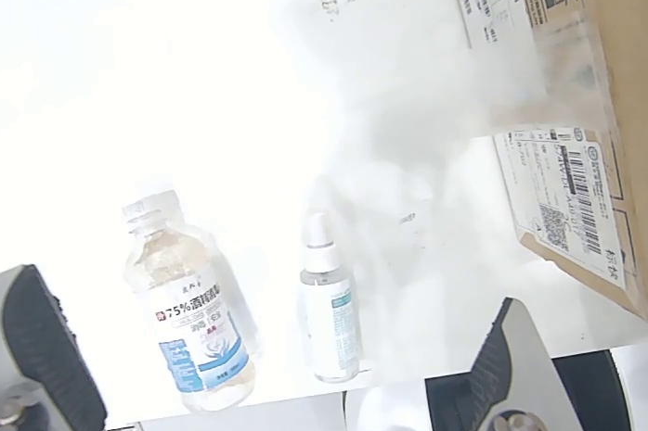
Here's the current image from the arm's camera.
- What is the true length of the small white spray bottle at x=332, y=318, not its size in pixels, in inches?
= 5.4
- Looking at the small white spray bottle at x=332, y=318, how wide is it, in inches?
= 1.5
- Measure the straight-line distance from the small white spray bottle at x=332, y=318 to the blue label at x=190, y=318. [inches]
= 4.3
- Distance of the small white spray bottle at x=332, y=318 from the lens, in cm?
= 34.8
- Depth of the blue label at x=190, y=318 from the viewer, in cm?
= 33.6
